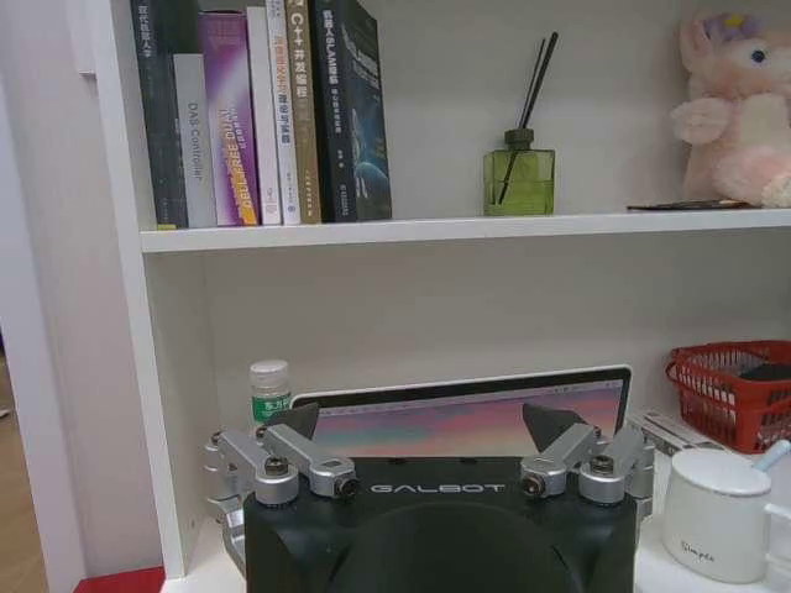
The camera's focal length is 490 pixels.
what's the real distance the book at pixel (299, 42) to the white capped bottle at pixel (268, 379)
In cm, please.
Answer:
Close to 32.5 cm.
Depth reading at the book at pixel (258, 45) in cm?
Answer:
The book at pixel (258, 45) sits about 46.5 cm away.
